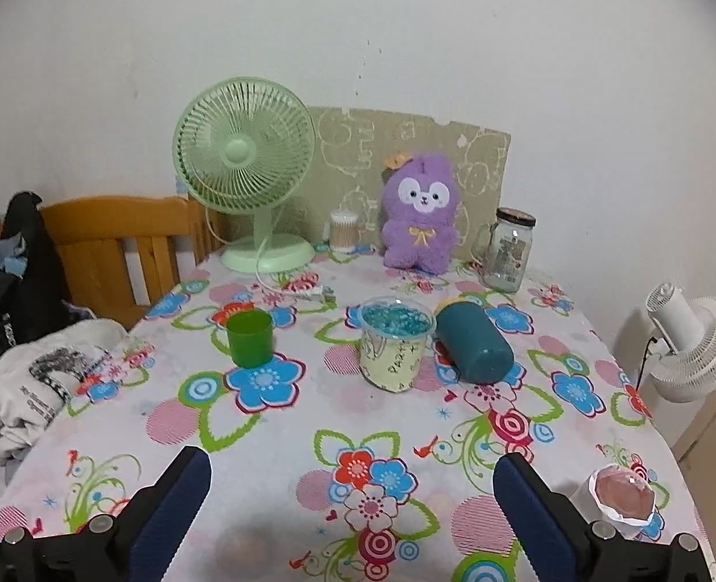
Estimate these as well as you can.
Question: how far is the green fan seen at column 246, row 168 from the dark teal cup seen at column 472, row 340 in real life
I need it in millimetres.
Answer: Just about 384 mm.

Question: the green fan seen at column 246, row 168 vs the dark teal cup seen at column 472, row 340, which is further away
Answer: The green fan is more distant.

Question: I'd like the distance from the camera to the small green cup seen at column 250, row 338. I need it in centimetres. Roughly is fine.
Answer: 35 cm or so.

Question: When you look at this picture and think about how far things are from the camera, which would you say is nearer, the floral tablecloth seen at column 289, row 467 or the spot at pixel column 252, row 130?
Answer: I'd say the floral tablecloth seen at column 289, row 467.

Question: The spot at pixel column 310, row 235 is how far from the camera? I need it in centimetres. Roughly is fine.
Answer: 74 cm, roughly.

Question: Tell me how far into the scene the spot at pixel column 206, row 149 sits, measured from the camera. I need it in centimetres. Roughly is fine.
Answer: Roughly 46 cm.

